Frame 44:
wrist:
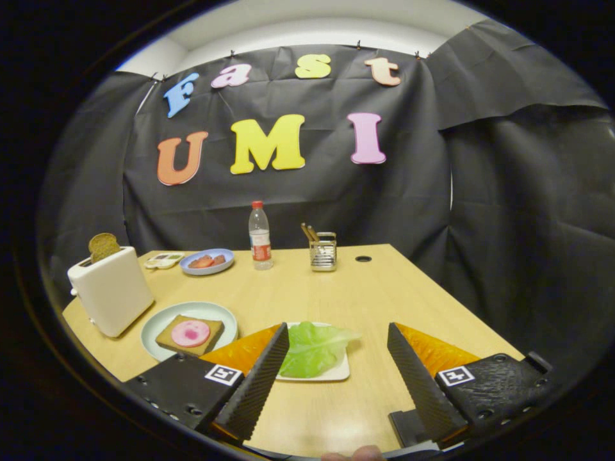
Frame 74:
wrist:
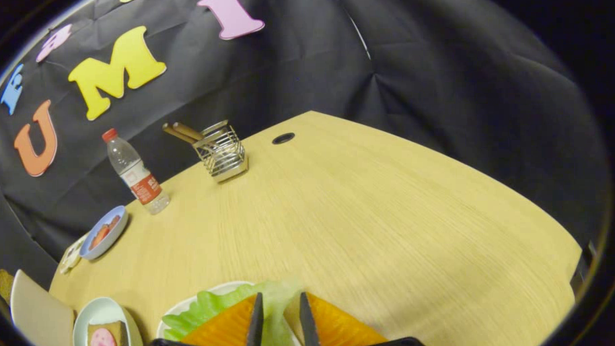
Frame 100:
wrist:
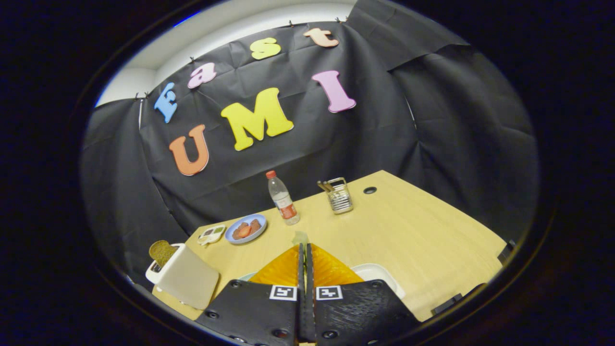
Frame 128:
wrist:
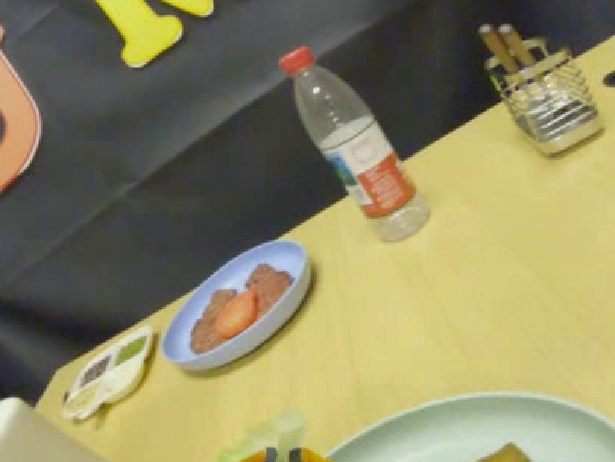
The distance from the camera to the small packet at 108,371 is 61 cm.
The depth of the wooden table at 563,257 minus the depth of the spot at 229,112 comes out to -42 cm.
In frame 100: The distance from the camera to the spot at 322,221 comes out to 51 cm.
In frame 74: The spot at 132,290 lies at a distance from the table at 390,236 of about 36 cm.
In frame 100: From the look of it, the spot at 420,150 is 80 cm from the camera.
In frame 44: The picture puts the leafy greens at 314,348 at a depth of 24 cm.
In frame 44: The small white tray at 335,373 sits 21 cm from the camera.
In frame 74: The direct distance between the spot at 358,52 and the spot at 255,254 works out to 88 cm.
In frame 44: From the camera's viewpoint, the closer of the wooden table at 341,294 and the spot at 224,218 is the wooden table at 341,294.
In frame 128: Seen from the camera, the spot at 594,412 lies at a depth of 19 cm.
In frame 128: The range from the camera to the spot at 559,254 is 34 cm.
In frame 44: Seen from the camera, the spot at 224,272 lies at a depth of 62 cm.
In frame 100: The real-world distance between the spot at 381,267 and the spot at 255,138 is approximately 84 cm.
